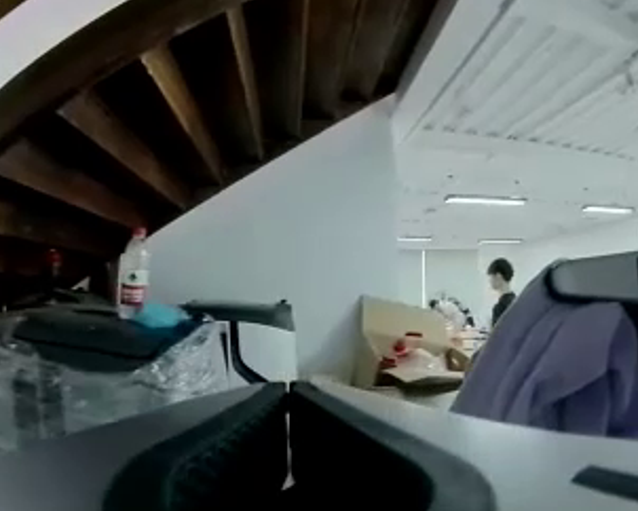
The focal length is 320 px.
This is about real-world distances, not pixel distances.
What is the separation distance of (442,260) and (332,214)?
11.206 ft

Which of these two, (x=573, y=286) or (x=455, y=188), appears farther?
(x=455, y=188)

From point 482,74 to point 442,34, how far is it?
33.67 inches

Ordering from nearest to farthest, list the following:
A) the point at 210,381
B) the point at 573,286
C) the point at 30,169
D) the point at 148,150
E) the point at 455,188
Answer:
1. the point at 573,286
2. the point at 210,381
3. the point at 30,169
4. the point at 148,150
5. the point at 455,188

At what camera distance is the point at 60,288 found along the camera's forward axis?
124.7cm

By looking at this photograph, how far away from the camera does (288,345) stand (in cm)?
143.1

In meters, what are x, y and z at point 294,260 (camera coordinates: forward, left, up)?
(1.913, 0.145, -0.032)

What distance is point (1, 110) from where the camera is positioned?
558 millimetres

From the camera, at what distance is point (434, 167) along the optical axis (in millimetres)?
3549

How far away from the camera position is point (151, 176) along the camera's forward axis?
1.273 meters

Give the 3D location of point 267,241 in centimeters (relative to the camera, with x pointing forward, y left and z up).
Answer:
(189.1, 31.0, 8.2)

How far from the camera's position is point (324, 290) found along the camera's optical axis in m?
1.933

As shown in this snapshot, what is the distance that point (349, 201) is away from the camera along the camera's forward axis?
6.539 ft

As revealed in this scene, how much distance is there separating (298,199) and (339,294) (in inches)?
24.91

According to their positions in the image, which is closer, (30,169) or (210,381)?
(210,381)

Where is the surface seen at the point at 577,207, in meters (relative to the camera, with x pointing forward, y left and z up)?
(4.159, -3.911, 0.643)

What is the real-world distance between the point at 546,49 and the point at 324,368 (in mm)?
2433

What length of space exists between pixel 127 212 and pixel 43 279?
54.8 cm

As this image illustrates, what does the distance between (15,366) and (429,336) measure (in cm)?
185.1

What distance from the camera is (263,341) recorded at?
52.98 inches

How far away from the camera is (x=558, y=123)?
2477 millimetres

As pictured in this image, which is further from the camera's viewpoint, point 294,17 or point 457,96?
point 457,96

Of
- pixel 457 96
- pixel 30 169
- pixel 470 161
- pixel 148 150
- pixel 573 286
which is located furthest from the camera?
pixel 470 161
